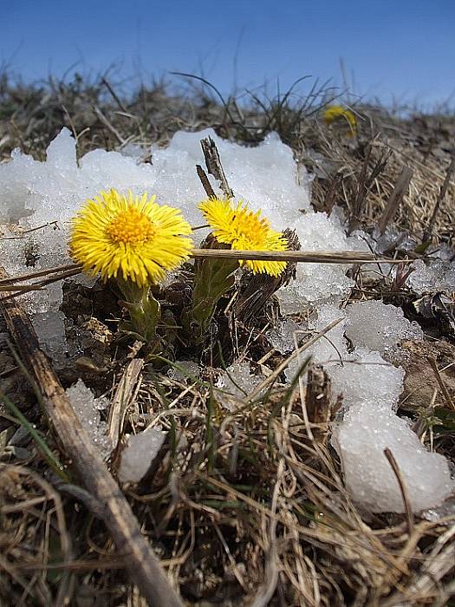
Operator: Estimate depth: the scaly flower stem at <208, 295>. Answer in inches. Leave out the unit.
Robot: 6.6
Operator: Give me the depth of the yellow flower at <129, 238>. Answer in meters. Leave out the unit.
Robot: 0.148
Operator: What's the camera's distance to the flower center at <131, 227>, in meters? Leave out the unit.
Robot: 0.148
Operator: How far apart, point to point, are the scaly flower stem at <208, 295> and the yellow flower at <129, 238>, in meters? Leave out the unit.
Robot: 0.029
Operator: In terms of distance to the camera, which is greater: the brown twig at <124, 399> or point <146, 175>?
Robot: point <146, 175>
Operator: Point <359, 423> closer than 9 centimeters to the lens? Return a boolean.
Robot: False
